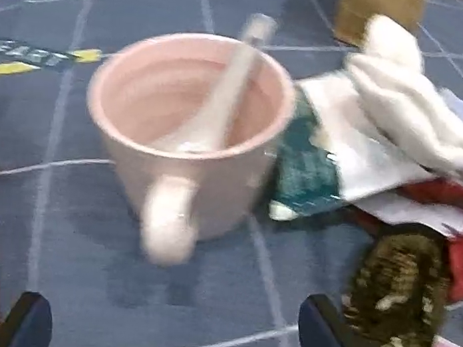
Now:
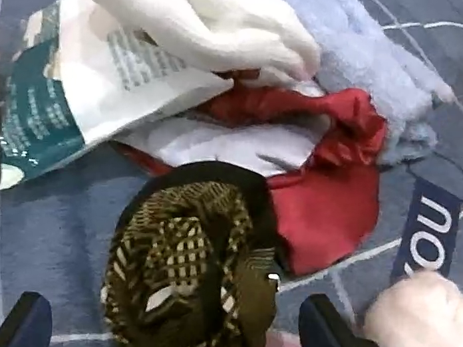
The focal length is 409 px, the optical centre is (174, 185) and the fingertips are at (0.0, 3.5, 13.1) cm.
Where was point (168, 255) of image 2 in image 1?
[394, 276]
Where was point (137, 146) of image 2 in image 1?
[359, 205]
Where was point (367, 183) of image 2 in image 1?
out of view
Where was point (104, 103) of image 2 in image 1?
[359, 174]
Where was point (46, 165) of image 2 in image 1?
[313, 209]
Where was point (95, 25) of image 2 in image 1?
[348, 117]
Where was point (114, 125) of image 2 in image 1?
[362, 190]
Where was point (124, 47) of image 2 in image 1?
[374, 140]
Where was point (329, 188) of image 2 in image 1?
out of view
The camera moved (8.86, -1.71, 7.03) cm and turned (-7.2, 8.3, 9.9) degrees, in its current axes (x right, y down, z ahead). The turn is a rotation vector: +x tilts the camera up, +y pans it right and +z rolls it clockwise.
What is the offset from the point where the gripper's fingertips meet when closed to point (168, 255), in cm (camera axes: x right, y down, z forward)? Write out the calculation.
In image 1: (394, 276)
Lens distortion: too large to triangulate
Depth ≈ 12.5 cm
Right of the camera = (x − centre x) × depth / focal length = (168 − 174) × 12.5 / 409 = -0.2 cm
Down from the camera = (y − centre y) × depth / focal length = (255 − 185) × 12.5 / 409 = 2.1 cm
Offset = (right, down, depth) − fingertips = (-0.2, 2.1, 12.5) − (0.0, 3.5, 13.1) = (-0.2, -1.4, -0.6) cm
Would the fingertips close on that exact spot? maybe
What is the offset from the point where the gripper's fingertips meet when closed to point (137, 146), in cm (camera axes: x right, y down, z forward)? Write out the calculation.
In image 1: (359, 205)
Lens distortion: too large to triangulate
Depth ≈ 16.3 cm
Right of the camera = (x − centre x) × depth / focal length = (137 − 174) × 16.3 / 409 = -1.5 cm
Down from the camera = (y − centre y) × depth / focal length = (146 − 185) × 16.3 / 409 = -1.6 cm
Offset = (right, down, depth) − fingertips = (-1.5, -1.6, 16.3) − (0.0, 3.5, 13.1) = (-1.5, -5.1, 3.2) cm
Would the fingertips close on that exact spot? no
